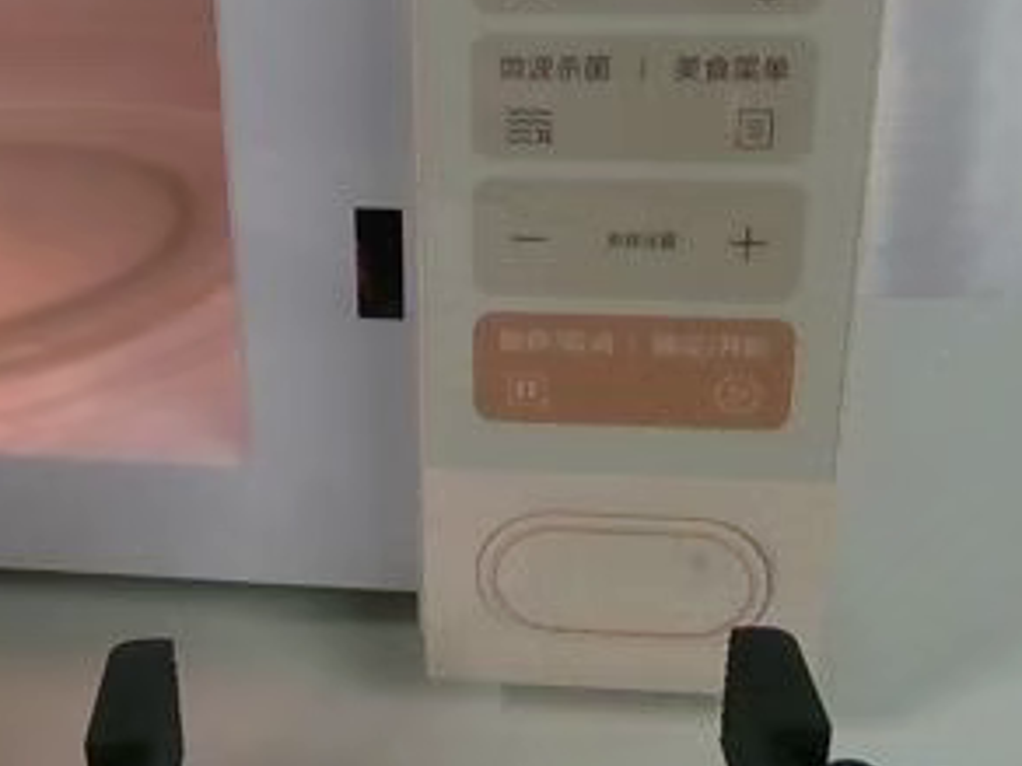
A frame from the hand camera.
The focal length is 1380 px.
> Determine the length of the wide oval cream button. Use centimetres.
5.7
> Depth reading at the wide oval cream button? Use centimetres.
27.6
